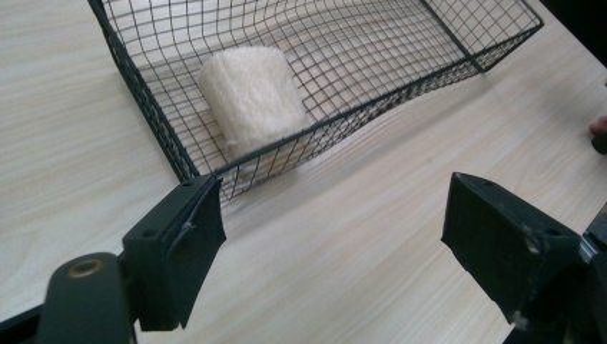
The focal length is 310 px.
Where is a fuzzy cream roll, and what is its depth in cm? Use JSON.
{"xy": [245, 78], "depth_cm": 20.1}
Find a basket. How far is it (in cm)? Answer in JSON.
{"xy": [375, 52], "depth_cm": 33.8}
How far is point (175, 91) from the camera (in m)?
0.251
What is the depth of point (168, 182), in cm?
22.3
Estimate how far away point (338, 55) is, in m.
0.321
